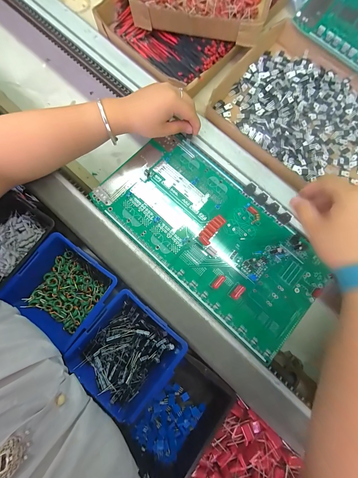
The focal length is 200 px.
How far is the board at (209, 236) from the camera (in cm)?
30.7
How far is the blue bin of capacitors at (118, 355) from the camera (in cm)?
27.9
